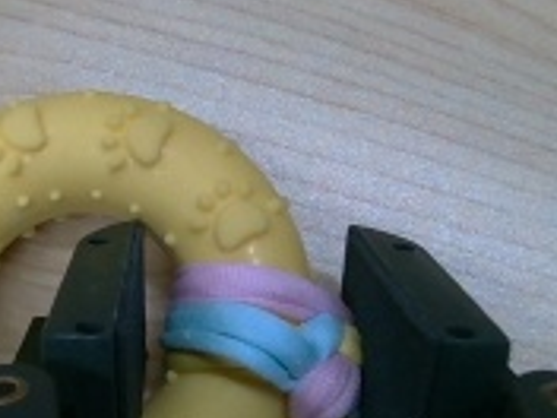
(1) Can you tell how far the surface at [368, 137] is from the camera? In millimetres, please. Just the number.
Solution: 124
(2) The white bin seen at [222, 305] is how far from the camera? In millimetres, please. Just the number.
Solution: No white bin in view
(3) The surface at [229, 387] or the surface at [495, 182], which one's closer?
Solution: surface at [229, 387]
